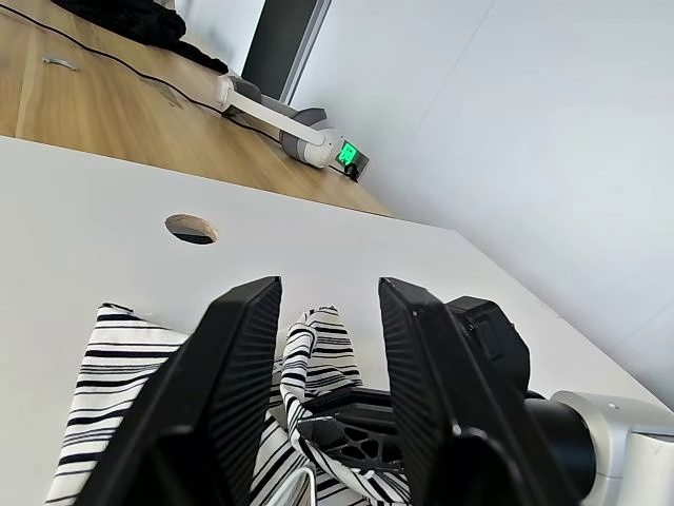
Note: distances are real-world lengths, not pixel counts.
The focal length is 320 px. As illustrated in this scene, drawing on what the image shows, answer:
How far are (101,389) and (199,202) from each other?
243 millimetres

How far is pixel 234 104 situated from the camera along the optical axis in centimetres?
67.0

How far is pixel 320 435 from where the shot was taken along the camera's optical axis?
0.159 meters

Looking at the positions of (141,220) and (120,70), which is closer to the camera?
(141,220)

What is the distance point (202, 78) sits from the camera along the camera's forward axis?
0.829 meters

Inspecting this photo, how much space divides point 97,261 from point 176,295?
58mm

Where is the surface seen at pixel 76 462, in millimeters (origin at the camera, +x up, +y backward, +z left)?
(-80, -132, 110)

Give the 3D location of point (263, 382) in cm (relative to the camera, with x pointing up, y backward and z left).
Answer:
(-2.7, -7.8, 1.8)

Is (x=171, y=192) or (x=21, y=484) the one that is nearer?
(x=21, y=484)

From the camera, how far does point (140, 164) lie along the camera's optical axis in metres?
0.358

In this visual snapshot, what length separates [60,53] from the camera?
51.5 centimetres

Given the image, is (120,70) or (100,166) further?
(120,70)

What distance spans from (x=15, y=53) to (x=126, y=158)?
0.293 m

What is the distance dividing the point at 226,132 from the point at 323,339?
1.731 feet

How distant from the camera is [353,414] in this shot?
0.521 feet

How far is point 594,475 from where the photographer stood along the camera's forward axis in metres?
0.145

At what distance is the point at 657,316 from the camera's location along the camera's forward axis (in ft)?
2.261

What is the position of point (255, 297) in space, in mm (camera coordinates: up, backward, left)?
(-6, -77, 20)

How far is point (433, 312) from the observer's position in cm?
7.0

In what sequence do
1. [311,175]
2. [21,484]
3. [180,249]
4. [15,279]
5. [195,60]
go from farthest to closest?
1. [195,60]
2. [311,175]
3. [180,249]
4. [15,279]
5. [21,484]

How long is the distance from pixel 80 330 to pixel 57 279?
0.145 feet

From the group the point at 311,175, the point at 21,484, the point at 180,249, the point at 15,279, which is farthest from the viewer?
the point at 311,175
